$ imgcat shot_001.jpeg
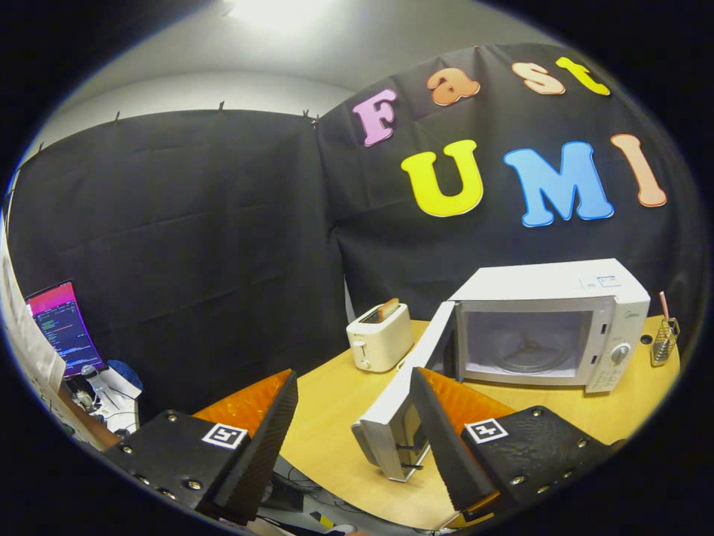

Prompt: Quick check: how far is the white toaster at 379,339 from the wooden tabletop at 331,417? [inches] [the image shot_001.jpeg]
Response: 10.0 in.

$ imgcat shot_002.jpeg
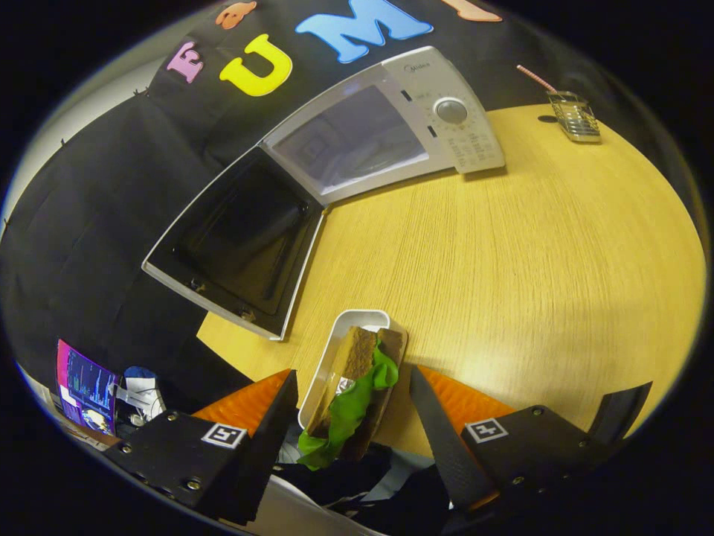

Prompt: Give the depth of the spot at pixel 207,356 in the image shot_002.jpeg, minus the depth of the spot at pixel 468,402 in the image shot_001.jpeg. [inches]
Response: 32.2 in.

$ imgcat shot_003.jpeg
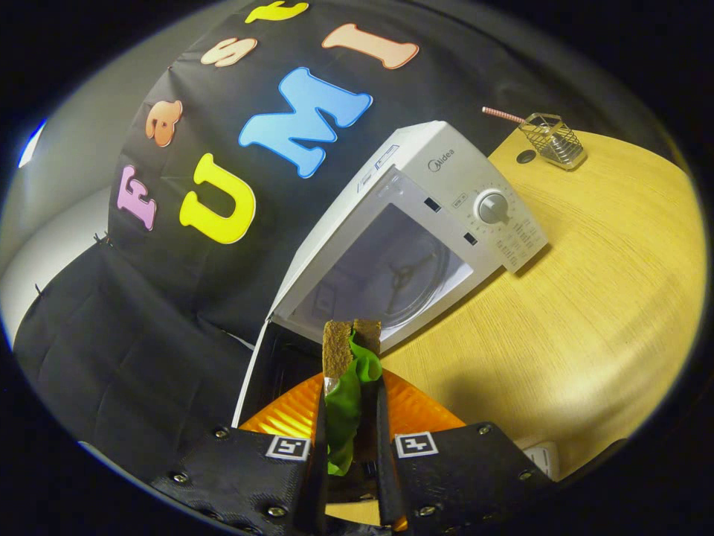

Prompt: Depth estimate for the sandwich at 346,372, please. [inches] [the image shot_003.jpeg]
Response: 4.4 in.

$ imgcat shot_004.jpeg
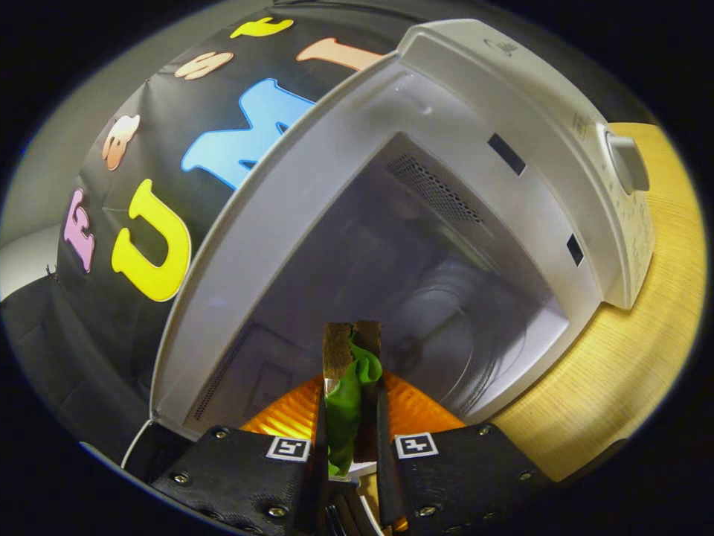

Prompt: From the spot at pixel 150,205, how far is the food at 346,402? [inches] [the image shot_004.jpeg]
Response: 26.8 in.

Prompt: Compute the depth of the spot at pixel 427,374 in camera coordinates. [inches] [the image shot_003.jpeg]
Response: 13.6 in.

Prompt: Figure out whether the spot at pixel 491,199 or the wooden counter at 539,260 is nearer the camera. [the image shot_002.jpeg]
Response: The wooden counter at 539,260.

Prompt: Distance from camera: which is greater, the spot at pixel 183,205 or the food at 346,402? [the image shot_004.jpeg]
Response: The spot at pixel 183,205.

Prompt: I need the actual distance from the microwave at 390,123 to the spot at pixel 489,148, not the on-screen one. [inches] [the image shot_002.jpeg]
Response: 6.2 in.

